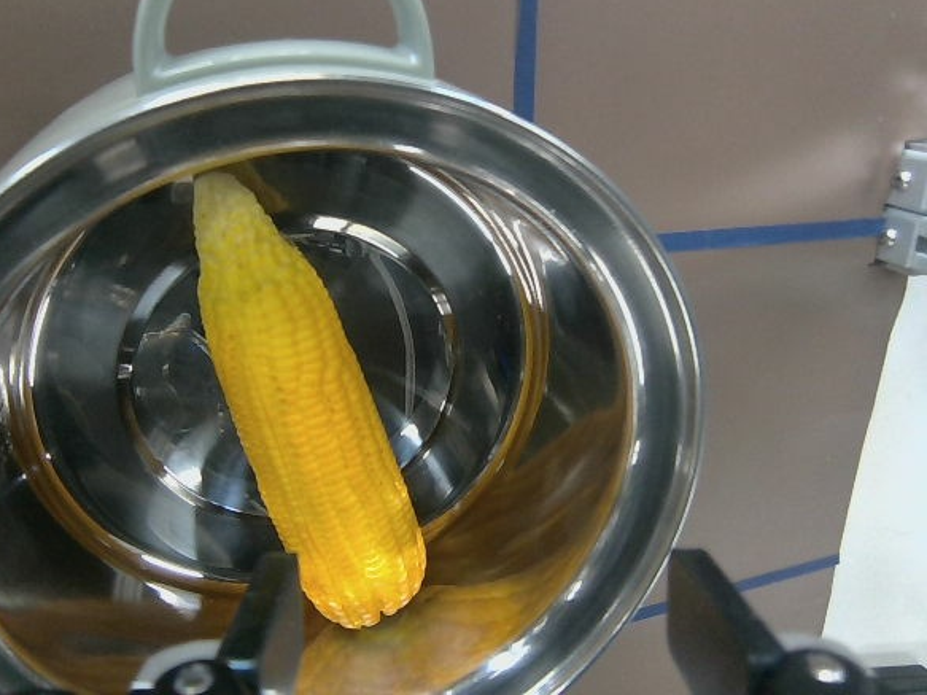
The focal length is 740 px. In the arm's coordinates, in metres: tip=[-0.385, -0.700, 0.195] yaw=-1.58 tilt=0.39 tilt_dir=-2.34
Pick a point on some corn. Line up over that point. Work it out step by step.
Corn: at (293, 384)
Where the gripper would land: (366, 368)
Error right in the picture ≈ -0.027 m
Error up in the picture ≈ 0.005 m (as if seen from straight overhead; perspective puts the point's pixel below the landing spot)
Picture right, in the arm's axes = (cos(yaw), sin(yaw)) = (cos(-1.58), sin(-1.58)) = (-0.009, -1.000)
Picture up, in the arm's axes = (-sin(yaw), cos(yaw)) = (1.000, -0.009)
Move = error right * picture right + error up * picture up = -0.027 * (-0.009, -1.000) + 0.005 * (1.000, -0.009) = (0.005, 0.027) m
New position = tip + move = (-0.385, -0.700) + (0.005, 0.027) = (-0.380, -0.673) m
Distance to move = sqrt(0.005^2 + 0.027^2) = 0.027 m
Already lined up (within 0.02 m)? 0.027 >= 0.02, so no
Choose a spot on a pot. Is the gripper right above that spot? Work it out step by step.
Pot: at (91, 531)
Where the gripper would land: (366, 368)
Error right in the picture ≈ -0.101 m
Error up in the picture ≈ -0.059 m
Picture right, in the arm's axes = (cos(yaw), sin(yaw)) = (cos(-1.58), sin(-1.58)) = (-0.009, -1.000)
Picture up, in the arm's axes = (-sin(yaw), cos(yaw)) = (1.000, -0.009)
Move = error right * picture right + error up * picture up = -0.101 * (-0.009, -1.000) + (-0.059) * (1.000, -0.009) = (-0.058, 0.102) m
New position = tip + move = (-0.385, -0.700) + (-0.058, 0.102) = (-0.443, -0.598) m
Distance to move = sqrt((-0.058)^2 + 0.102^2) = 0.117 m
Lined up (within 0.02 m)? 0.117 >= 0.02, so no
